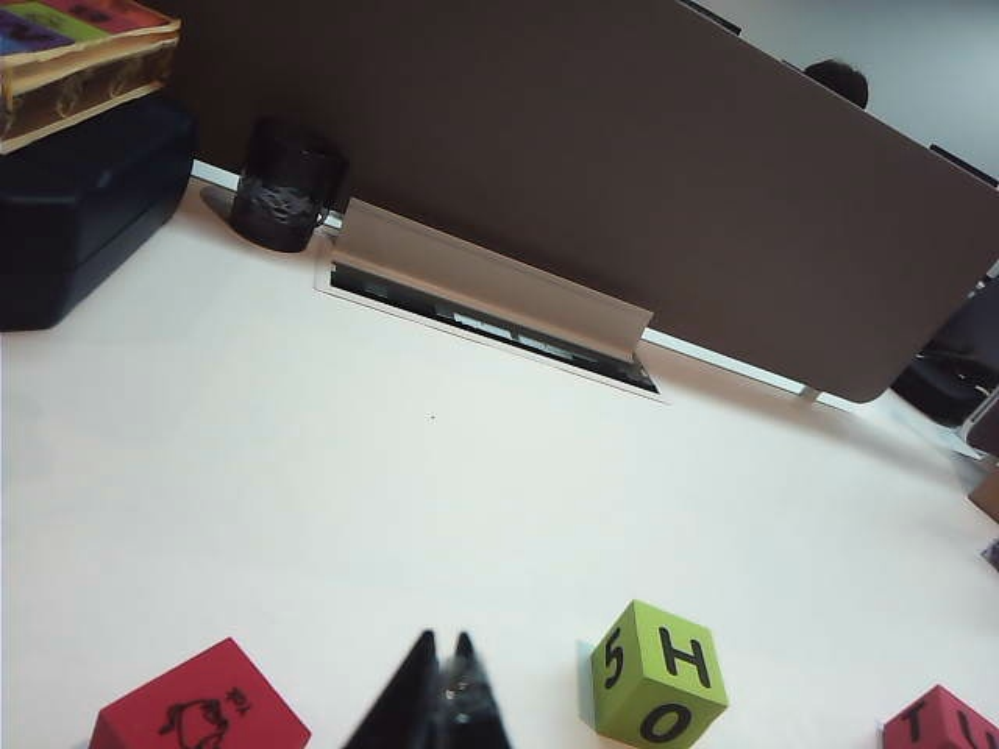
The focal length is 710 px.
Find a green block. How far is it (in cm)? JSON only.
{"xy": [657, 676], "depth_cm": 35.7}
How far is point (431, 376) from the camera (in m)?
0.600
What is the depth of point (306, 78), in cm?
66.6
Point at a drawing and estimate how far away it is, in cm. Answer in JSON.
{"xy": [200, 712], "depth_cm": 24.3}
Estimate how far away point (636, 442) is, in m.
0.665
